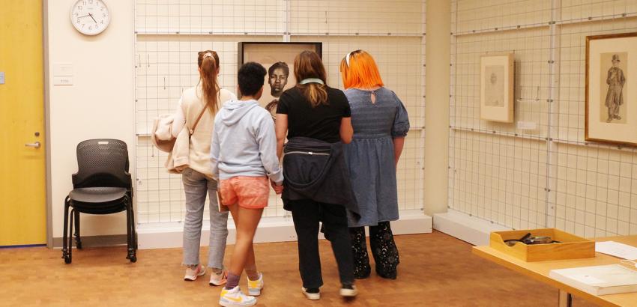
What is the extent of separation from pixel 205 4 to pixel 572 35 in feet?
10.2

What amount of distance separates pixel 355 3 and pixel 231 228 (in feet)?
7.84

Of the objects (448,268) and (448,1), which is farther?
(448,1)

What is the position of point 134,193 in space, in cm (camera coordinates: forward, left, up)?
(647, 164, -36)

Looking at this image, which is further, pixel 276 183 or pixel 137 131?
pixel 137 131

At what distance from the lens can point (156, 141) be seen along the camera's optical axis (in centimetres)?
514

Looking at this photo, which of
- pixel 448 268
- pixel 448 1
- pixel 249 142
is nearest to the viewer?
pixel 249 142

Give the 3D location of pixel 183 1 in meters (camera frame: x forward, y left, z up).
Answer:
(6.38, 1.19, 1.34)

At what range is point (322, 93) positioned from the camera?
4656 millimetres

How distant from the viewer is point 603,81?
16.2 feet

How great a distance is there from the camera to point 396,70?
22.7 ft

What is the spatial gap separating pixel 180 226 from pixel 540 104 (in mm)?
3244

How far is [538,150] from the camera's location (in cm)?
578

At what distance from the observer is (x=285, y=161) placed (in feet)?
15.4

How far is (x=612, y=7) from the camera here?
4945mm

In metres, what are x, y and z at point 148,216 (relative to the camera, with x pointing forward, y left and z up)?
(6.49, 1.52, -0.57)

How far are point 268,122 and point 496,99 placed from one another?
8.19ft

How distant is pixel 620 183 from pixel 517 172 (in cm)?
120

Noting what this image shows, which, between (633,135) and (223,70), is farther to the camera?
(223,70)

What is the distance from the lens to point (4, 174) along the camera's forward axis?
247 inches

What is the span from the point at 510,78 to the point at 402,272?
1.85 metres

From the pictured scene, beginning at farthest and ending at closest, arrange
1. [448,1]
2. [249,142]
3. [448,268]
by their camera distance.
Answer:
[448,1] > [448,268] > [249,142]

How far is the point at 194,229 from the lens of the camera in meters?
5.21
